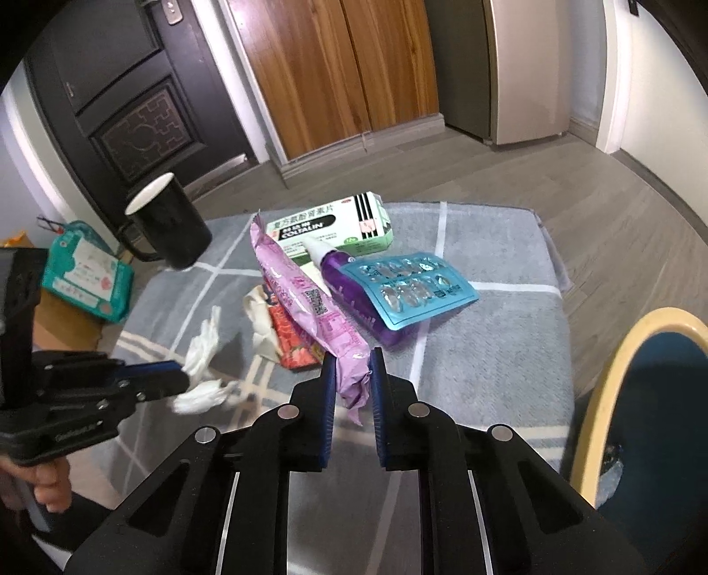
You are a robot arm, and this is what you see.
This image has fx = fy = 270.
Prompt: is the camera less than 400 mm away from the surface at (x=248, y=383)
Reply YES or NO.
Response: YES.

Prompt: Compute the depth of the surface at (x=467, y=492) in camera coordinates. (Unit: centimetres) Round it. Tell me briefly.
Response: Along the camera's viewing axis, the surface at (x=467, y=492) is 4 cm out.

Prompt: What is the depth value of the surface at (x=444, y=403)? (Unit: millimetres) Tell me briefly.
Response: The estimated depth of the surface at (x=444, y=403) from the camera is 163 mm.

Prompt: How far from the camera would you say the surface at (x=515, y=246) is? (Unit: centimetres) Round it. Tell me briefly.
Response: The surface at (x=515, y=246) has a depth from the camera of 22 cm.

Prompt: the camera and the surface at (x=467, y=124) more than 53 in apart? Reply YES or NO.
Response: NO.

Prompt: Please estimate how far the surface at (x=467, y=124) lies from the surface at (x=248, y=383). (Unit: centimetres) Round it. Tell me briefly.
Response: From the surface at (x=467, y=124) to the surface at (x=248, y=383) it is 105 cm.

